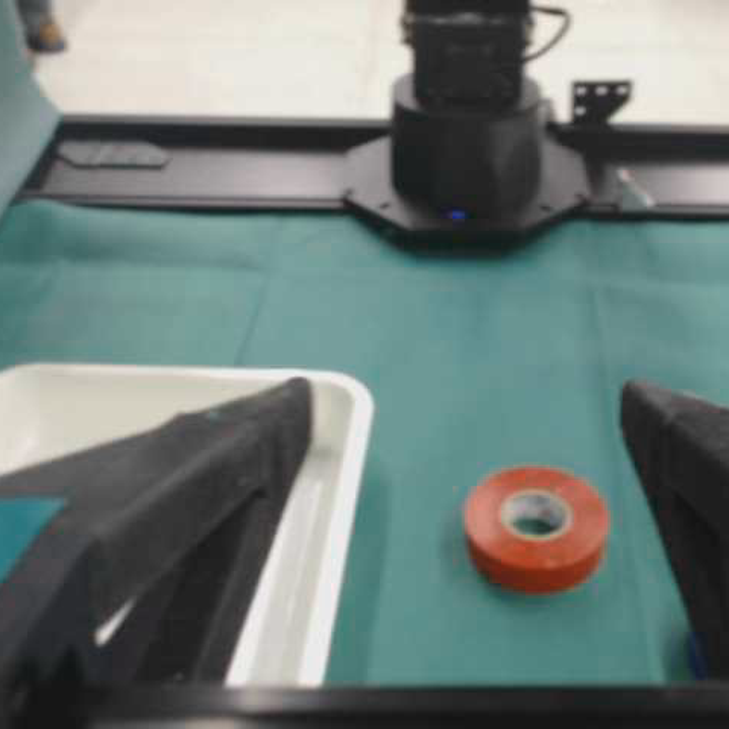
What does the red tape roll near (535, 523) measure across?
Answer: 73 millimeters
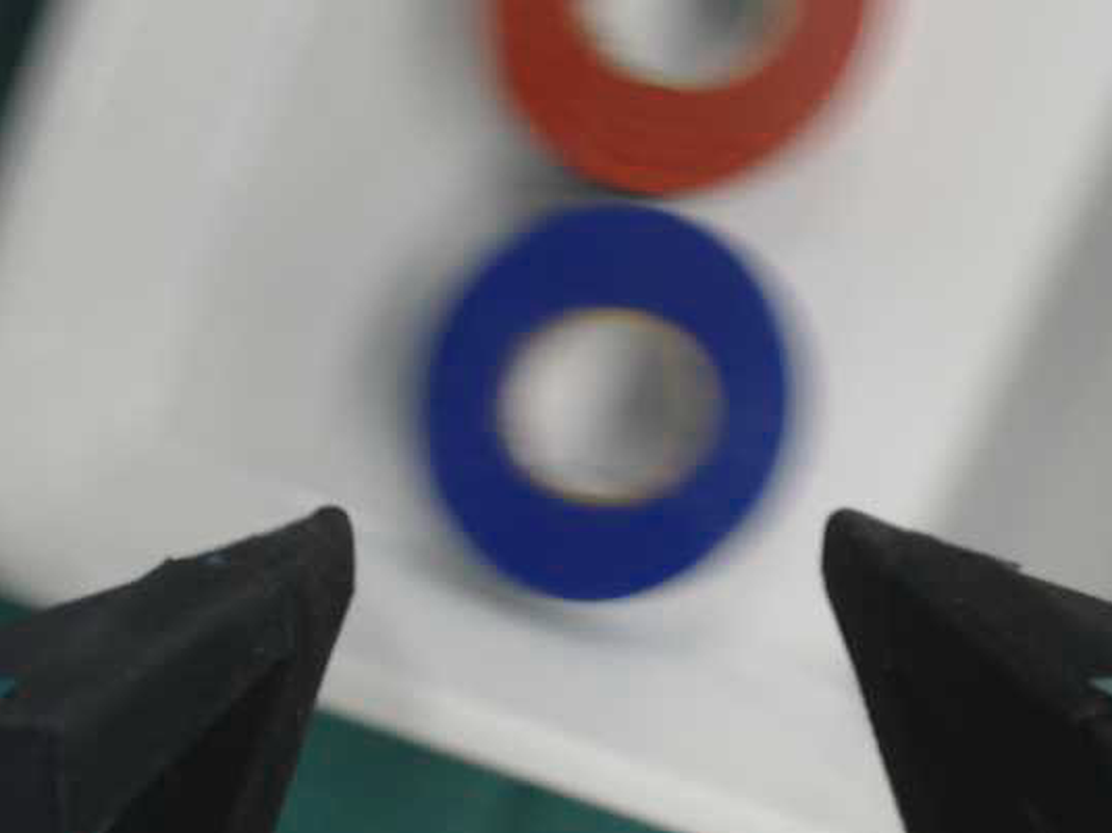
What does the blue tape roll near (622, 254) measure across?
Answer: 71 millimeters
